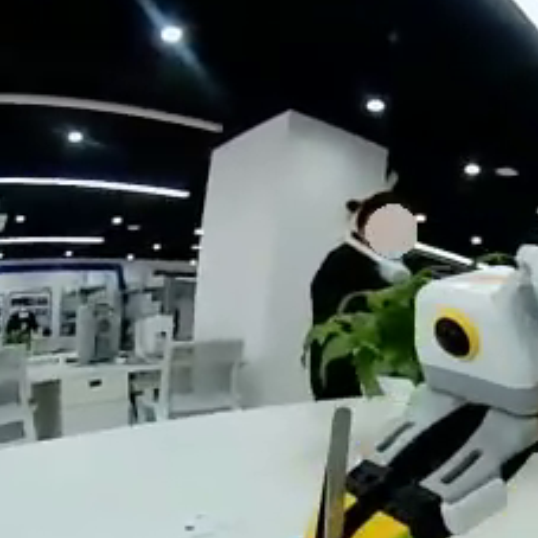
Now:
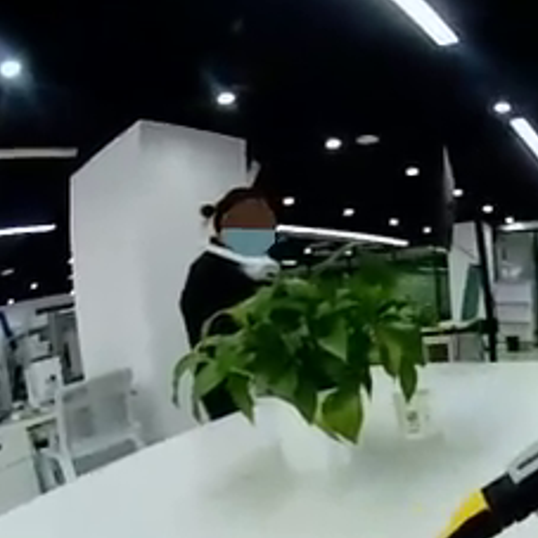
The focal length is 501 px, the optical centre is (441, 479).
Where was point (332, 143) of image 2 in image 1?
[472, 169]
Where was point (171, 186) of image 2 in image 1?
[312, 177]
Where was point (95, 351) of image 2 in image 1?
[208, 321]
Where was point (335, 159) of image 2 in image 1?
[471, 186]
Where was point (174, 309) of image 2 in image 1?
[302, 292]
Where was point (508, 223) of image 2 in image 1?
out of view
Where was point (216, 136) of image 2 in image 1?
[361, 140]
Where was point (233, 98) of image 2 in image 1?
[382, 106]
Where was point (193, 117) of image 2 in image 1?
[341, 117]
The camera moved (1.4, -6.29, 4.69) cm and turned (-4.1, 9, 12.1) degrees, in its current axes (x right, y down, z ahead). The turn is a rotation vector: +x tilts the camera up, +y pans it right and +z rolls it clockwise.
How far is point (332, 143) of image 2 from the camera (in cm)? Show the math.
Same point in image 1: (472, 169)
Lens distortion: too large to triangulate
Depth by eye ~ 360.3 cm
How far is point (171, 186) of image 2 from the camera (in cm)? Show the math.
Same point in image 1: (312, 177)
Lens distortion: too large to triangulate
Depth by eye ~ 253.1 cm
